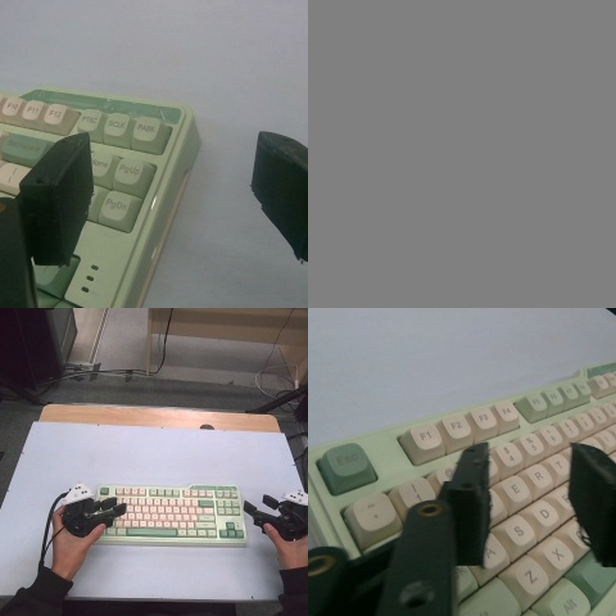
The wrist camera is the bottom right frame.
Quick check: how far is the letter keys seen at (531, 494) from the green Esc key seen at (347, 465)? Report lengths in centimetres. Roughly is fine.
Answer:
9 centimetres.
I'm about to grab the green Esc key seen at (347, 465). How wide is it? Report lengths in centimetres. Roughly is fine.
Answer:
2 centimetres.
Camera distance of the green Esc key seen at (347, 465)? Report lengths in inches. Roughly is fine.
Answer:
5 inches.
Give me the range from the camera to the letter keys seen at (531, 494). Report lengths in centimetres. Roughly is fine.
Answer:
15 centimetres.
